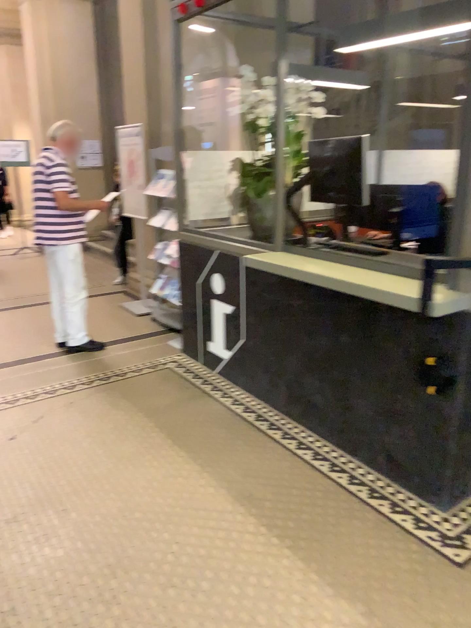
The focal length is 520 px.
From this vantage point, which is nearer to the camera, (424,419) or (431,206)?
(424,419)

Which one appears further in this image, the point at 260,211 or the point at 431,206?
the point at 431,206

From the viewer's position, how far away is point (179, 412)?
3.24 meters

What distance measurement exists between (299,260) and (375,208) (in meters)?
1.55

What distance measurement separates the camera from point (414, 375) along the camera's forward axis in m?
2.31

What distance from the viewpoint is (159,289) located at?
16.2 ft

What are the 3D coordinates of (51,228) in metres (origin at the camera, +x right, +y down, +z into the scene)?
(-1.40, -0.63, 3.94)

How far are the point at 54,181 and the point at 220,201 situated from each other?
1245mm

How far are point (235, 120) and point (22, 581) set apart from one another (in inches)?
145

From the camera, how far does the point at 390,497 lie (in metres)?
2.38

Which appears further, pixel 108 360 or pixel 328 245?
pixel 108 360

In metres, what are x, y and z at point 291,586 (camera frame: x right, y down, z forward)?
(0.20, 1.00, 1.90)

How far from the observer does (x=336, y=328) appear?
2.69 m

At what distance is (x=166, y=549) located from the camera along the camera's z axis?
2.09m

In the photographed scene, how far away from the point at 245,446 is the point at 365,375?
2.54 feet

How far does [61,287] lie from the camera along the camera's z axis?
419 cm

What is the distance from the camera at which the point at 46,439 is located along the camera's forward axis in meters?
2.93

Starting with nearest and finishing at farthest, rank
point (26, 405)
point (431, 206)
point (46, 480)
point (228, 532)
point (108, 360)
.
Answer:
point (228, 532)
point (46, 480)
point (26, 405)
point (431, 206)
point (108, 360)

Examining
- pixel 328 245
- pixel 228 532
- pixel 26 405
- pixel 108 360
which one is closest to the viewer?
pixel 228 532

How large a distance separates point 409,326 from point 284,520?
3.29 feet

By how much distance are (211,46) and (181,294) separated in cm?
215

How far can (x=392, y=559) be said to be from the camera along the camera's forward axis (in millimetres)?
2020

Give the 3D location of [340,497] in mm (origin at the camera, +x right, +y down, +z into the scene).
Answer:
(478, 849, 2383)
